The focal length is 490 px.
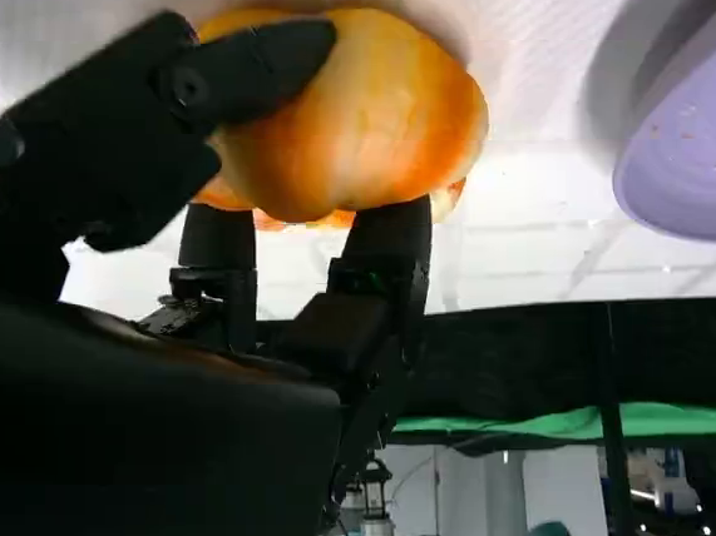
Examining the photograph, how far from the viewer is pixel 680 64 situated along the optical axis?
0.125m

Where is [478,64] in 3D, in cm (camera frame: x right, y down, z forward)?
(3.7, -6.2, 15.0)

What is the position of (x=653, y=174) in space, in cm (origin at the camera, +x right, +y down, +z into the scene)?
(11.1, -3.5, 18.6)

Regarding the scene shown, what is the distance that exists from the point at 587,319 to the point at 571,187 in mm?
547

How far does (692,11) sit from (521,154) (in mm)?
77

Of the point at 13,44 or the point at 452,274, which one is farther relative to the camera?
the point at 452,274

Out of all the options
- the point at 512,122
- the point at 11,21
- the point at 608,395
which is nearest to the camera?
the point at 11,21

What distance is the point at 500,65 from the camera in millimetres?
151

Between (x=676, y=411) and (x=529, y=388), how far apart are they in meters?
0.197

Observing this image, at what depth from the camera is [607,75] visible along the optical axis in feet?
0.502

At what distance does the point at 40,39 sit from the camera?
5.61 inches

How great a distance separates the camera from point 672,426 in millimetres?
737

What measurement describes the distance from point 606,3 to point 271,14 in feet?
0.286

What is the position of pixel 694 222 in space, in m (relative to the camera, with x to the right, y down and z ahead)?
(0.140, -0.019, 0.206)

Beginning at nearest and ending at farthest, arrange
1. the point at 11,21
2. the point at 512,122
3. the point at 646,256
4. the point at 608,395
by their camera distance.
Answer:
the point at 11,21, the point at 512,122, the point at 646,256, the point at 608,395

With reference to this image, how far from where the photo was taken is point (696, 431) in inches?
29.87

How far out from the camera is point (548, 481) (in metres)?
1.366

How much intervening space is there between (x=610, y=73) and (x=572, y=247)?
16.1cm

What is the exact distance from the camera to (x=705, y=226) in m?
0.207

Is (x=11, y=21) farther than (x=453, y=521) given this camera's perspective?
No

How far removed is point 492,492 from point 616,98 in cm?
140.3

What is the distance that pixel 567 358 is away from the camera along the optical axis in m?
0.698
